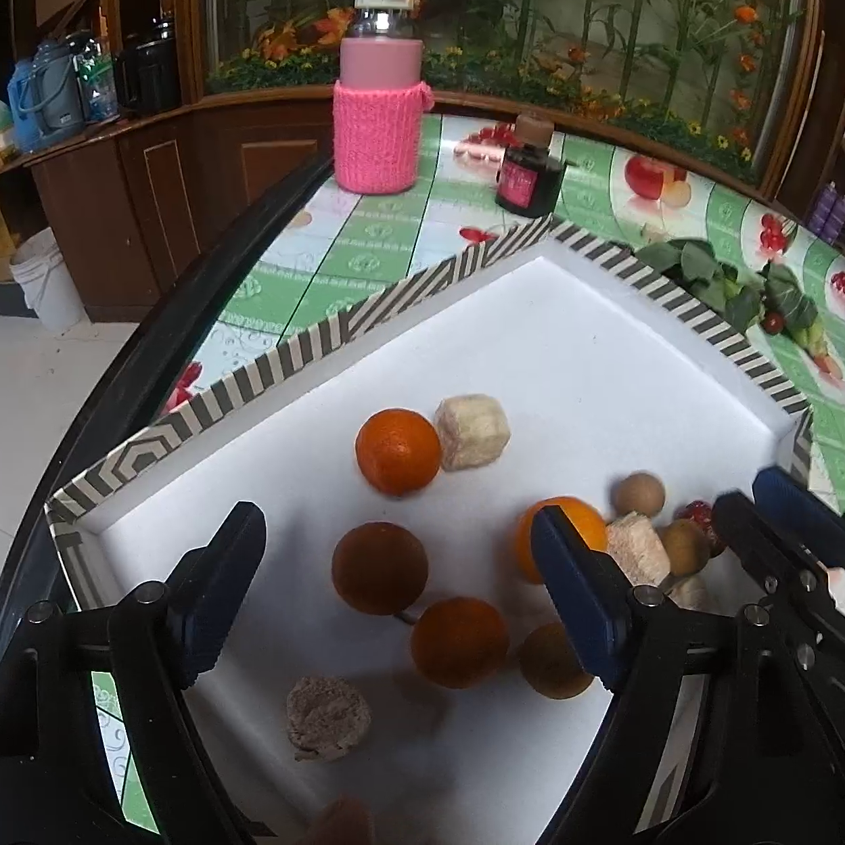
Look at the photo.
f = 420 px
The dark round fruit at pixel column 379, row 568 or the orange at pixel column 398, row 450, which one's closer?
The dark round fruit, it seems.
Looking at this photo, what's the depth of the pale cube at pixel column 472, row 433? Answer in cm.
Depth: 15.1cm.
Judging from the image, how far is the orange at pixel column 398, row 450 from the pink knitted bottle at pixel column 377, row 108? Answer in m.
Close to 0.285m.
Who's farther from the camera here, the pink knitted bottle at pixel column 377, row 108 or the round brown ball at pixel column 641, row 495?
The pink knitted bottle.
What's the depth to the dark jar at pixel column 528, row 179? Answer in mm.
Roughly 308mm from the viewpoint.
